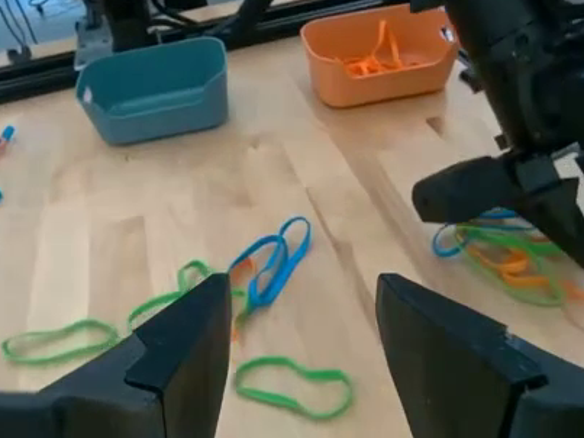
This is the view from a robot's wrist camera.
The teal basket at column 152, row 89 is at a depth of 529 mm.
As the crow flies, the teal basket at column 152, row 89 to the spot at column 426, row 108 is 300 mm.
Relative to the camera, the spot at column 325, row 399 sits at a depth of 275 mm.
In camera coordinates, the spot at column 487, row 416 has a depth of 67 mm.
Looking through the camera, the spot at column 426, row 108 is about 481 mm away.
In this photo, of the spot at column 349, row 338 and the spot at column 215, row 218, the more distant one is the spot at column 215, row 218.
